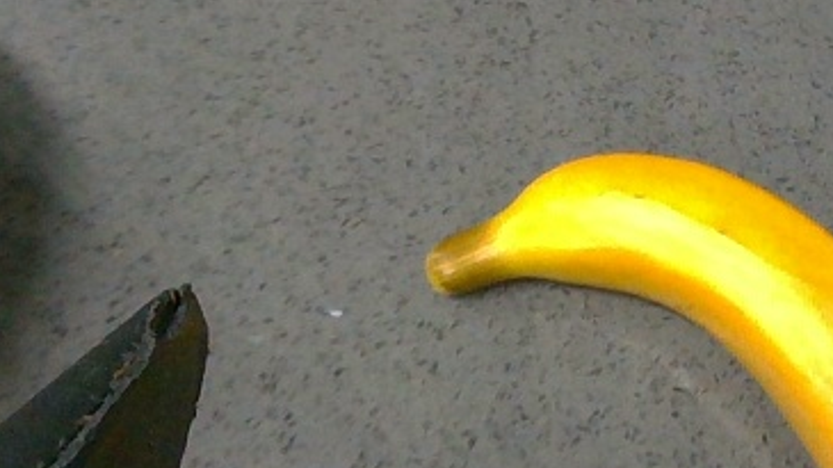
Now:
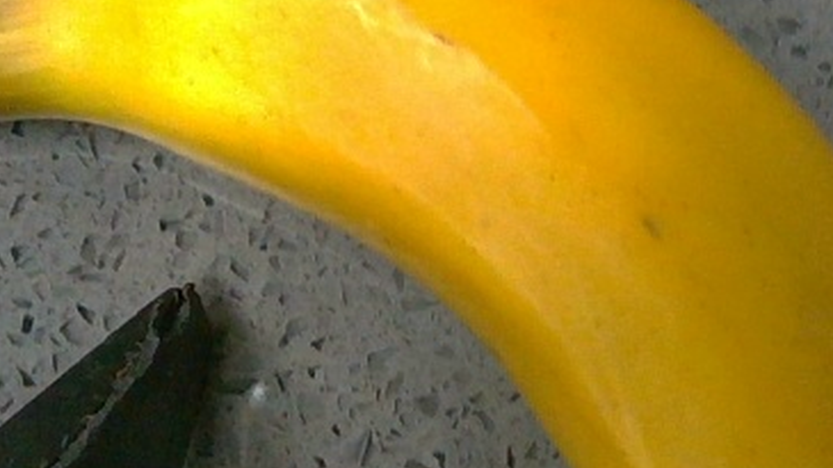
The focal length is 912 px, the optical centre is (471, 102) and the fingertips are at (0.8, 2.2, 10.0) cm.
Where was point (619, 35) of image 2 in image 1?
[701, 185]
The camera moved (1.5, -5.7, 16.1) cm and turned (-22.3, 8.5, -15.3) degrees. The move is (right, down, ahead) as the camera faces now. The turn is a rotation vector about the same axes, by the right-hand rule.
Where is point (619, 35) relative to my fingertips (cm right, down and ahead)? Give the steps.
In image 1: (701, 185)
Lens distortion: small
Corrected for the turn = (701, 185) rotated by (22.3, -8.5, 15.3) degrees = (584, -131)
Parallax in y = -131 − 35 = -166 px
Pixels from centre = -131 − 102 = -233 px
Depth = (focal length × move down − pixels from centre × move ahead) ÷ parallax = (912 × (-5.7) − (-233) × 16.1) ÷ (-166) = (-5198.4 − (-3751.3)) ÷ (-166) = -1447.1 ÷ (-166) = 8.7 cm
Right of the camera = (x − centre x) × depth ÷ focal length = (619 − 471) × 8.7 ÷ 912 = 1.4 cm
Down from the camera = (y − centre y) × depth ÷ focal length = (35 − 102) × 8.7 ÷ 912 = -0.6 cm
Offset = (right, down, depth) − fingertips = (1.4, -0.6, 8.7) − (0.8, 2.2, 10.0) = (0.6, -2.8, -1.3) cm
Between the fingers? no
